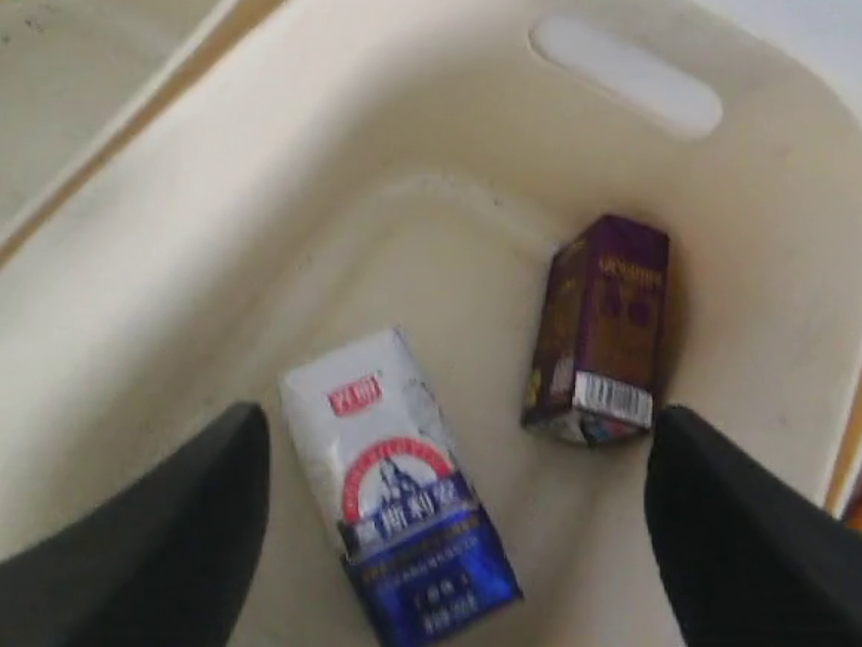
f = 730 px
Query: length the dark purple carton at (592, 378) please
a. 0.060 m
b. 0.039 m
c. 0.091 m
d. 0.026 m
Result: c. 0.091 m
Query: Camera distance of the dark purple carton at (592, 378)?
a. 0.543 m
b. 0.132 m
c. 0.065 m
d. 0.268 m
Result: d. 0.268 m
